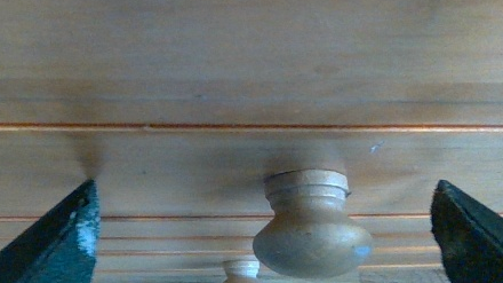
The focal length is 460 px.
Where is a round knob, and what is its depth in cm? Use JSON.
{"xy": [309, 241], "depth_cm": 9.0}
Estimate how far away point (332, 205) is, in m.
0.09
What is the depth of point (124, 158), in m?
0.09
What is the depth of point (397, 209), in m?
0.13
